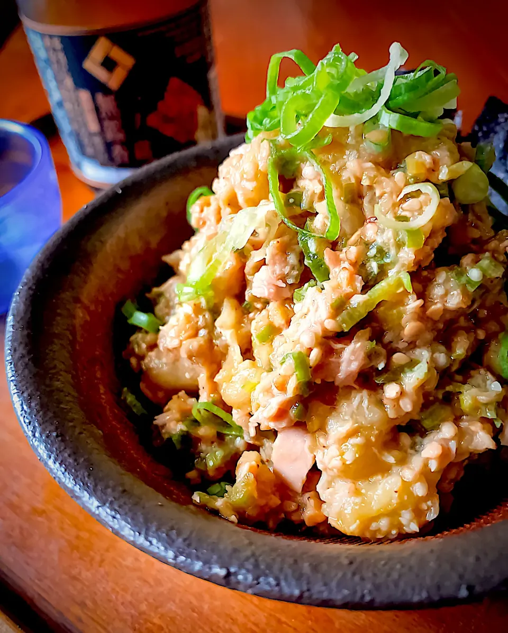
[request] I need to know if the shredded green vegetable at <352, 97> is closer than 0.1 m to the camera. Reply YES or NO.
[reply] NO.
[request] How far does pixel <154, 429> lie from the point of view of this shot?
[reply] 22.3 cm.
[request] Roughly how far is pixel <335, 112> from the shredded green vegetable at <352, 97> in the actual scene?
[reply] 0.5 cm.
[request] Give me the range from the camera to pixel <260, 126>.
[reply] 21.5 cm.
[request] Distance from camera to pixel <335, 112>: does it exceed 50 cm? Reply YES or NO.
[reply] NO.
